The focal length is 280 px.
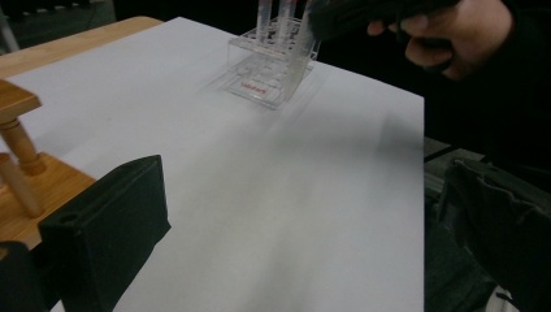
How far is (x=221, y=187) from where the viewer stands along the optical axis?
0.886ft

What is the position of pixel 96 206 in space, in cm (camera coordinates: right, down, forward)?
(-3.8, 1.1, 6.0)

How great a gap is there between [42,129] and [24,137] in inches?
3.82

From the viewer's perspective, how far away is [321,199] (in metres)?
0.279

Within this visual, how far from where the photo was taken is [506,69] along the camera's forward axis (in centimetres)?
26.0

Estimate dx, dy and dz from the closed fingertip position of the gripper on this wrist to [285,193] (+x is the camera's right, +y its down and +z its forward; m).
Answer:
(0.000, 0.028, 0.165)

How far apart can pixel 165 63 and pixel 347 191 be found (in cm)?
33.1

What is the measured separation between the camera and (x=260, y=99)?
391mm

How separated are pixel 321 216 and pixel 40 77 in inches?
14.99

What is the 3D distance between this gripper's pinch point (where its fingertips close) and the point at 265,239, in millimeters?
139

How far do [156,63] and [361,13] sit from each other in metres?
0.325

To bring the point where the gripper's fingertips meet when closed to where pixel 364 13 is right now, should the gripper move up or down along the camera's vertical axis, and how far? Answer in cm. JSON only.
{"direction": "up", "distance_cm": 11.6}

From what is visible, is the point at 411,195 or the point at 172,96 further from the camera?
the point at 172,96

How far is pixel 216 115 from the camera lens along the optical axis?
0.354m

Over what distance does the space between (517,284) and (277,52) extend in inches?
13.07

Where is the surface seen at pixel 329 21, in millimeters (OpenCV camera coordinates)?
(42, -104, 217)

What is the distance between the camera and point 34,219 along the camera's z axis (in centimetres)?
20.1

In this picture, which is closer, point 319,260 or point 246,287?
point 246,287

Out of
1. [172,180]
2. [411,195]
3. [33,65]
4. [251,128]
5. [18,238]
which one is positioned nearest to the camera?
[18,238]

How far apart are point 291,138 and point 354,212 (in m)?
0.119

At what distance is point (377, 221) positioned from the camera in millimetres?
268

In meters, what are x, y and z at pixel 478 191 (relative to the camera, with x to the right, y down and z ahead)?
(0.054, 0.009, 0.075)

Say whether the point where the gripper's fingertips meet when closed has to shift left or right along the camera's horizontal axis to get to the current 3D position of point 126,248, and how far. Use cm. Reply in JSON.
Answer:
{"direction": "left", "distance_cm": 4.6}

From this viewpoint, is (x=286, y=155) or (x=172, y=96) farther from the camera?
(x=172, y=96)

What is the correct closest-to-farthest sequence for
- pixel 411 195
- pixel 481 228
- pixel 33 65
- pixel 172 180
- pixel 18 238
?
pixel 481 228
pixel 18 238
pixel 172 180
pixel 411 195
pixel 33 65

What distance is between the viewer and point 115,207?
0.210 ft

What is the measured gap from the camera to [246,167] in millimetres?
296
